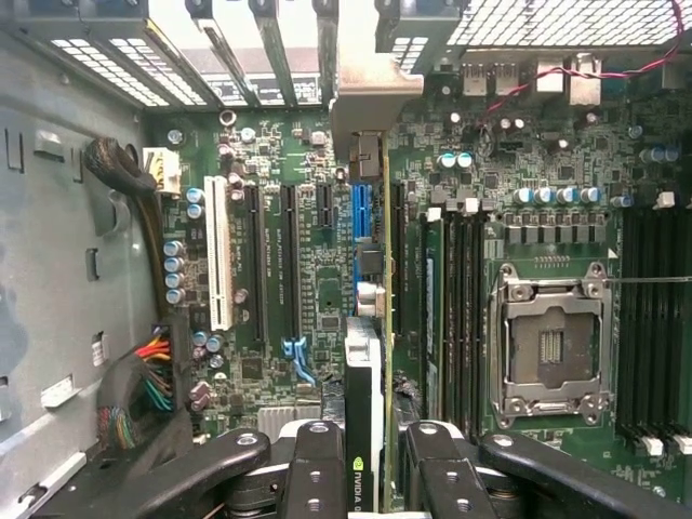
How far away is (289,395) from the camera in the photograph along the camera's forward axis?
257 mm

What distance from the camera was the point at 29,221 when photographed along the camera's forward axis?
150 millimetres

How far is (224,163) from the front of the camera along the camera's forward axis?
0.245 metres

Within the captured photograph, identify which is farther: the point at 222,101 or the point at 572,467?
the point at 222,101

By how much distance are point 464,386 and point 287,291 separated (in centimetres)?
12.1

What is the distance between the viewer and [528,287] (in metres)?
0.254

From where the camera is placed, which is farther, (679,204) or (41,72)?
(679,204)

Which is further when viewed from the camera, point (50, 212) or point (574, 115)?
point (574, 115)

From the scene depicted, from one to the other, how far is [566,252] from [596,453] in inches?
5.16

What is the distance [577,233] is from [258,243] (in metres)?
0.186

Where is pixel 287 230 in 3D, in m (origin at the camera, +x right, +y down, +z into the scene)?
(-0.033, -0.019, 0.244)

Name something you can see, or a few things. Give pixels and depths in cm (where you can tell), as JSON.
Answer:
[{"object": "motherboard", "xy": [315, 282], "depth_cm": 25.3}, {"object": "gpu", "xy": [366, 378]}, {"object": "empty processor socket", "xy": [549, 347], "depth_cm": 25.9}]

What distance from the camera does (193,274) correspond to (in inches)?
9.80

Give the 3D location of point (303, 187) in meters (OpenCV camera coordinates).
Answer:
(-0.024, -0.045, 0.248)

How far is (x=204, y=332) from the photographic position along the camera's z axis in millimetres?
248

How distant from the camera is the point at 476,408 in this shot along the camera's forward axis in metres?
0.258

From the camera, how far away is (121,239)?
21.5cm

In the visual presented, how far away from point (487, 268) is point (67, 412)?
0.727ft
